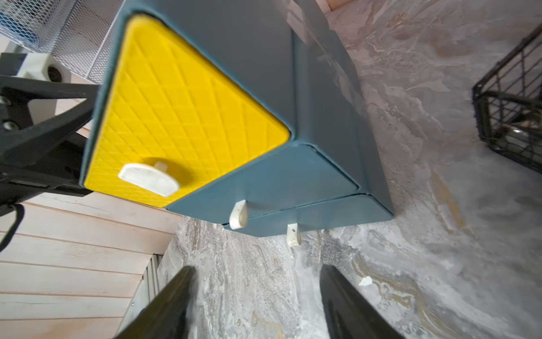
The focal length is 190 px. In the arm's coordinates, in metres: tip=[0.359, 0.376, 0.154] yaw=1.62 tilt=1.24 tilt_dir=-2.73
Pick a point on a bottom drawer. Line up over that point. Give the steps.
Bottom drawer: pixel (353, 210)
Going straight down, the gripper lands at: (371, 293)
Error right in the image ≈ 0.023 m, ignoring height (the point only appears left of the landing spot because of the viewpoint)
Error up in the image ≈ 0.052 m
Image right, in the arm's axes = (cos(yaw), sin(yaw)) = (cos(1.62), sin(1.62)) = (-0.049, 0.999)
Image up, in the arm's axes = (-sin(yaw), cos(yaw)) = (-0.999, -0.049)
Move = error right · image right + error up · image up = 0.023 · (-0.049, 0.999) + 0.052 · (-0.999, -0.049) = (-0.053, 0.020) m
New position = tip + move = (0.359, 0.376) + (-0.053, 0.020) = (0.306, 0.396) m
Length of the move = √((-0.053)² + 0.020²) = 0.057 m
Lined up before moving (within 0.02 m)? 0.057 ≥ 0.02, so no
